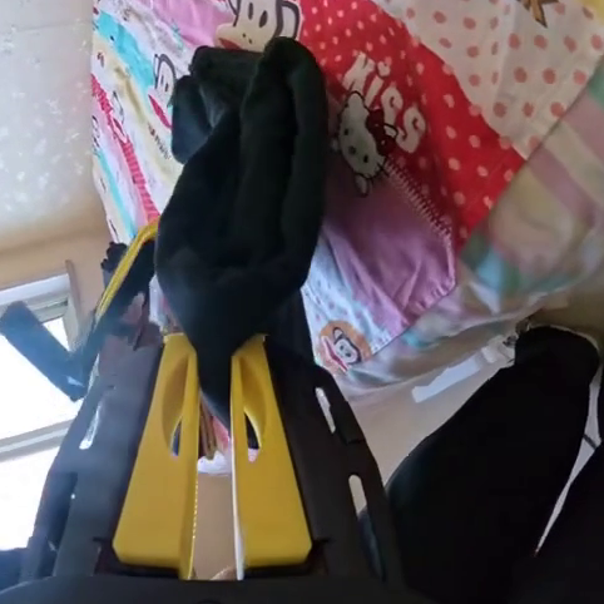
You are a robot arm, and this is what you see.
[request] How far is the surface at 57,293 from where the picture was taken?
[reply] I'd say 1.591 m.
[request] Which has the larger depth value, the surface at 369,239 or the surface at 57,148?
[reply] Looks like the surface at 57,148.
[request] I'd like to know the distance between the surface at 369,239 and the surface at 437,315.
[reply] Straight line: 0.075 m.
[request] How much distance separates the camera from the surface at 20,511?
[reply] It's about 1.001 m away.
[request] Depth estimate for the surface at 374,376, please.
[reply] The depth is 0.339 m.
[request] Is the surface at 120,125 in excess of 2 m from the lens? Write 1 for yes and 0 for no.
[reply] 0
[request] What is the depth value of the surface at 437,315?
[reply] It's roughly 0.257 m from the lens.
